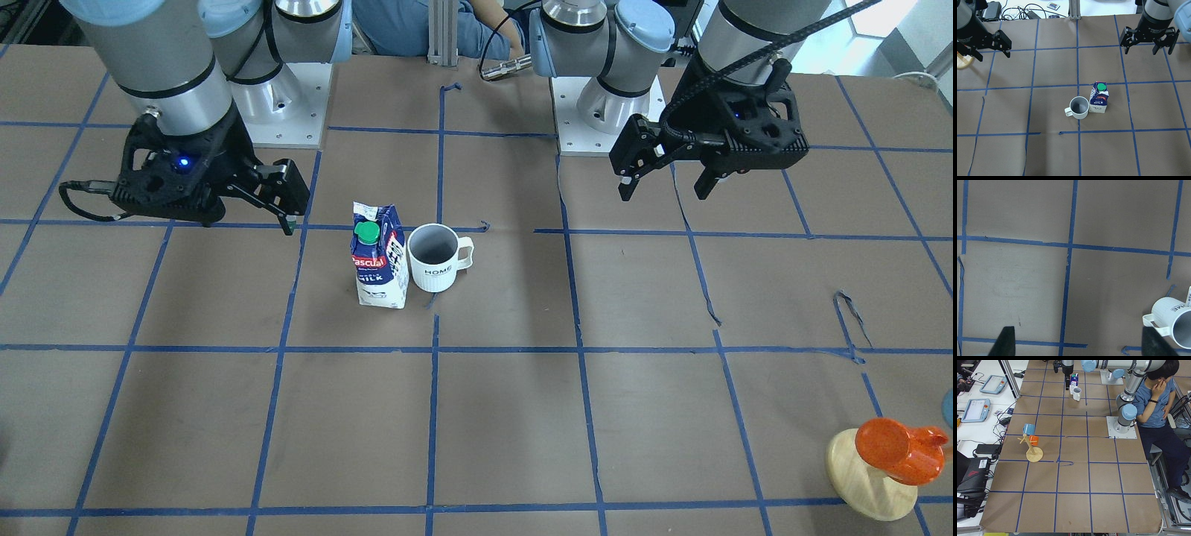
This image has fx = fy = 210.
Prompt: distance gripper fingertips→the cup at x=1181, y=321?
Response: roughly 42.4 cm

